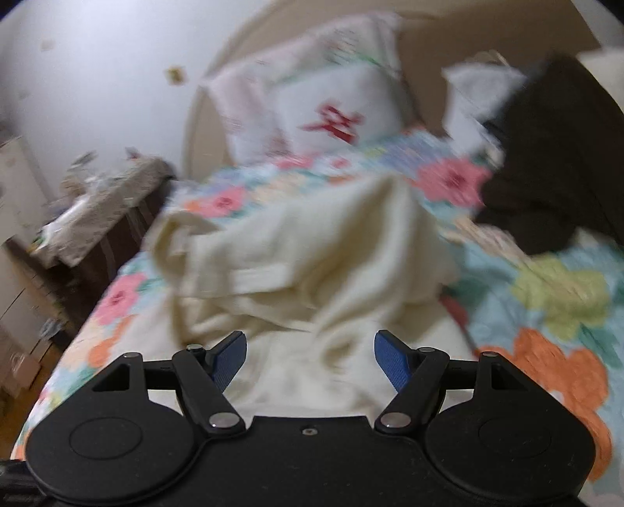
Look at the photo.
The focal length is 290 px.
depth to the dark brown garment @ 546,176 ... 286 mm
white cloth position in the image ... 476,90
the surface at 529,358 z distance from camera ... 204 mm
